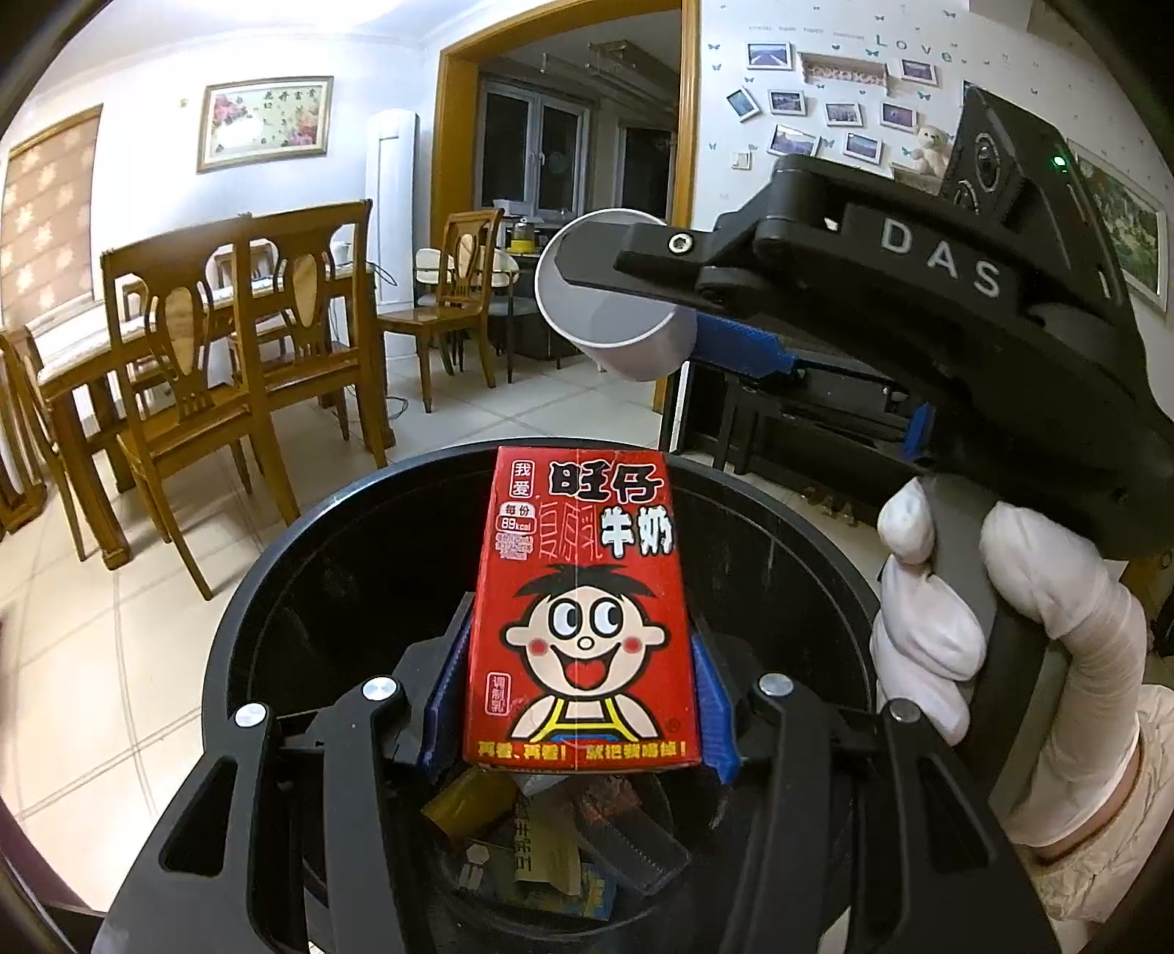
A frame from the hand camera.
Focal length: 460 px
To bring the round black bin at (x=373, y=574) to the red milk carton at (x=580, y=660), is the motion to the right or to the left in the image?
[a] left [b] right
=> [b]
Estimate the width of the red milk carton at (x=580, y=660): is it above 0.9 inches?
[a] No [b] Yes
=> [b]
